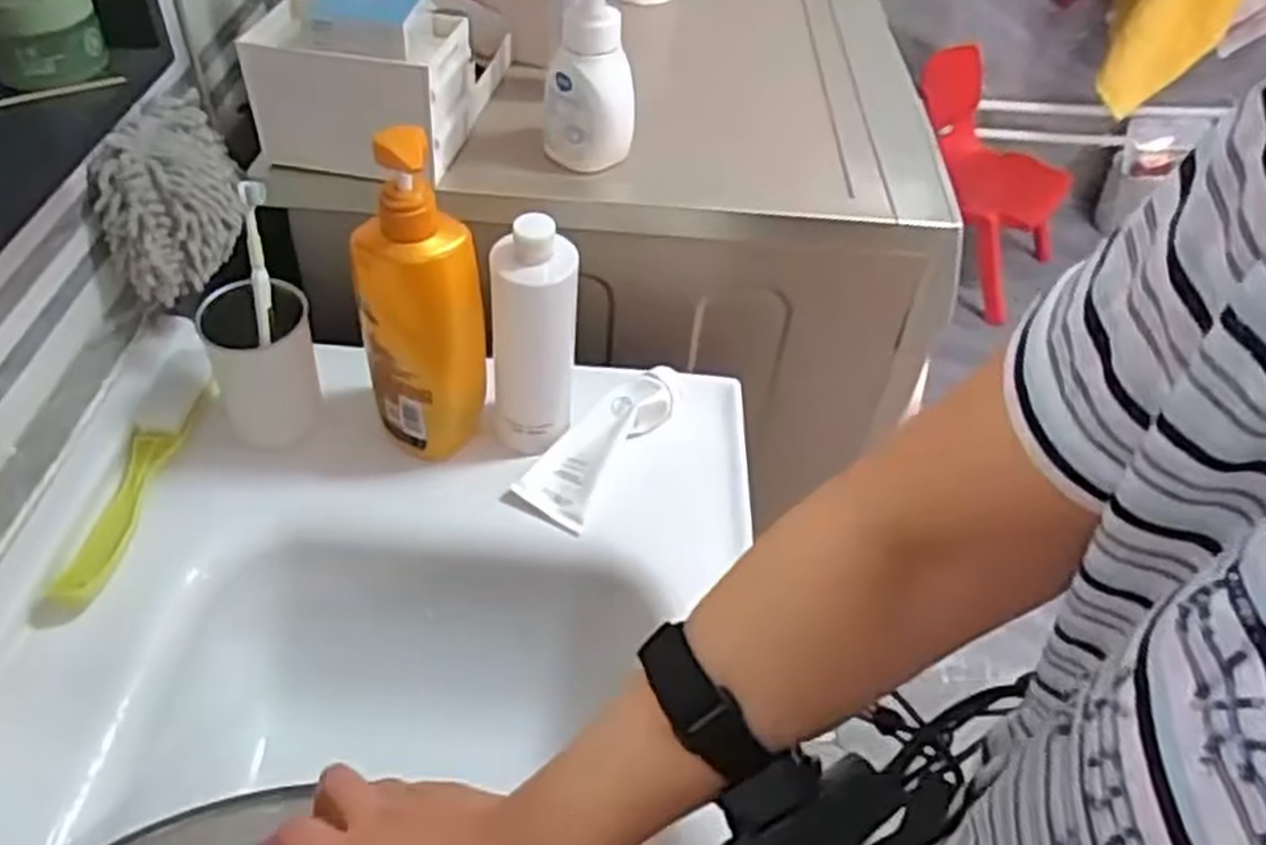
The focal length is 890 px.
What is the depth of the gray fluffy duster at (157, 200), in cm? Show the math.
Endpoints: (116, 124), (211, 282)
True span ≈ 14.7 cm
Apparent span = √((211 − 116)² + (282 − 124)²) = 184 px
Depth = focal length × true span / apparent span = 890 × 14.7 / 184 = 71.1 cm
